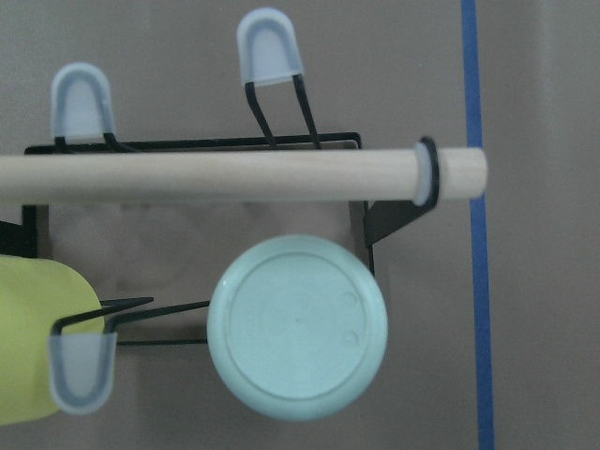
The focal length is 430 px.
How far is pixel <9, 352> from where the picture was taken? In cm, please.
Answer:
15.5 cm from the camera.
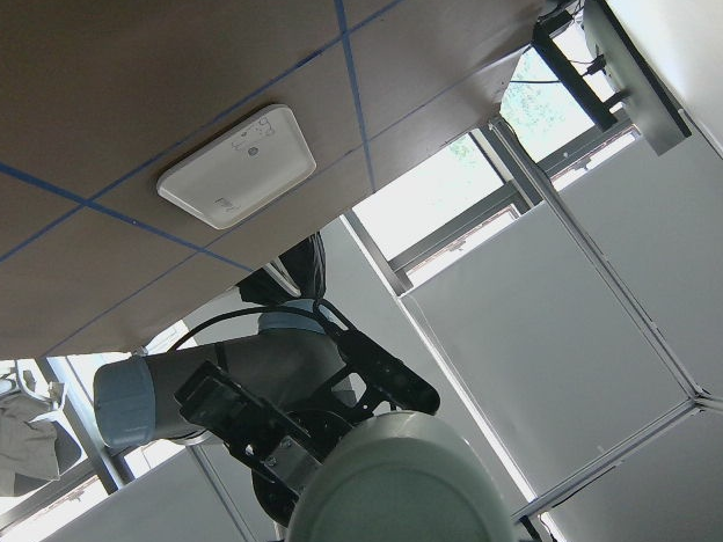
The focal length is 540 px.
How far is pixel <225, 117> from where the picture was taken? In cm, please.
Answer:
70.3 cm from the camera.
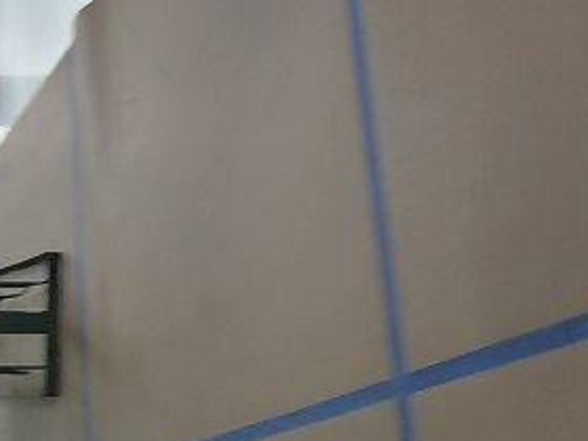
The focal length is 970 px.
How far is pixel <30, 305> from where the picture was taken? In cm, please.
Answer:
90.7 cm from the camera.
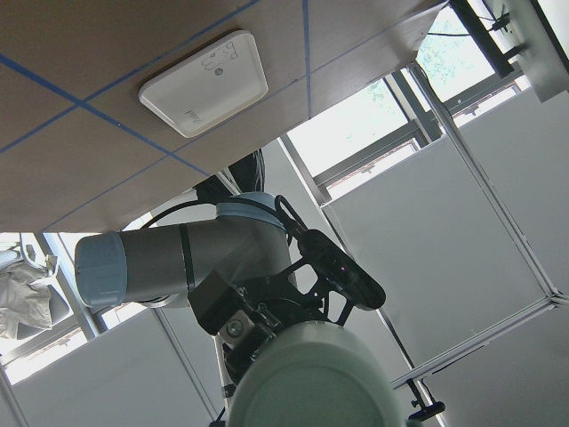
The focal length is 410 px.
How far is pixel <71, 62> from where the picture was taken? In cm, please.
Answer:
54.2 cm from the camera.
